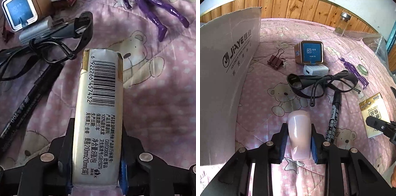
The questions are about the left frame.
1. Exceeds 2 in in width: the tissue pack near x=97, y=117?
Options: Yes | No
No
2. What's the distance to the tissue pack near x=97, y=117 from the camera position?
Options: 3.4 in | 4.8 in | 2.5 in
3.4 in
